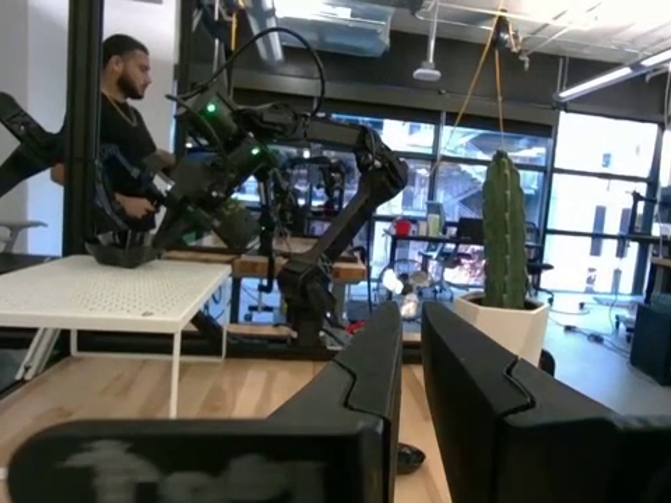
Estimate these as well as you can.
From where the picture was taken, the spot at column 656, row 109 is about 446.2 centimeters away.
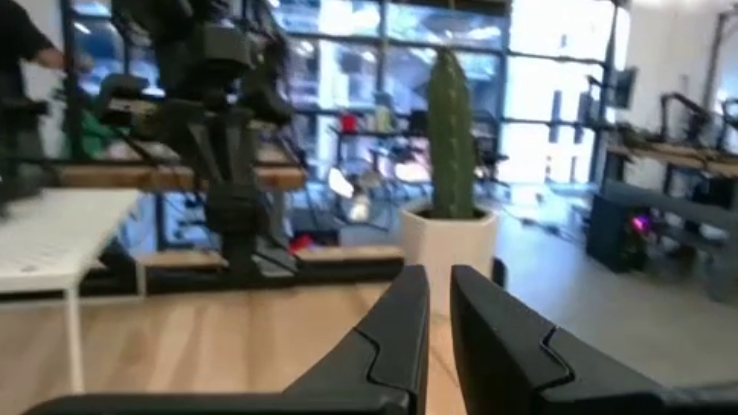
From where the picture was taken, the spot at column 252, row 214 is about 72.0 centimeters away.
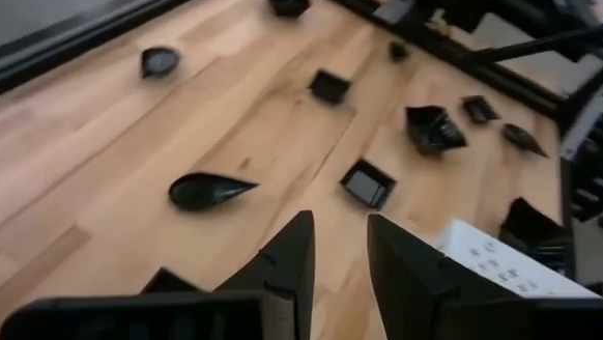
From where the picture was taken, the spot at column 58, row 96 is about 41.6 centimeters away.
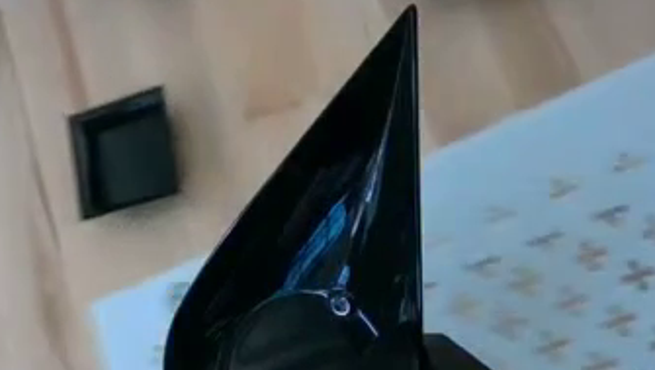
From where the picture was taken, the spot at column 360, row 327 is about 11.4 centimeters away.
